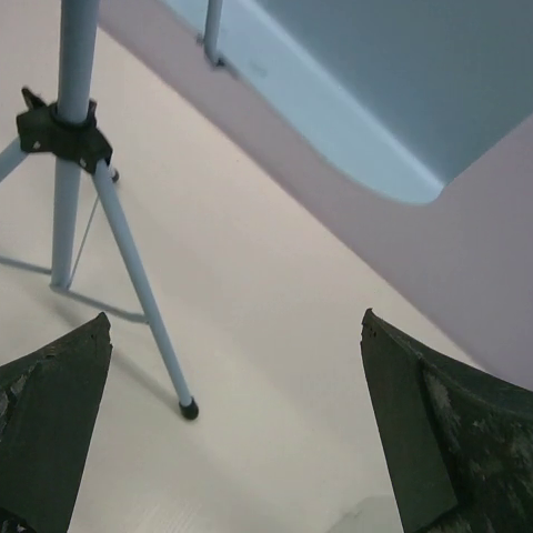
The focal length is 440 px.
[request] To lose sight of the leg at 102,177 as quickly as possible by panning, which way should the camera go, left or right?
(a) right
(b) left
[reply] a
[request] If the photo were mistakenly rotated 180 degrees and then flipped top-to-bottom, which side of centre would the music stand at 61,128 be on, right or left?
(a) right
(b) left
[reply] a
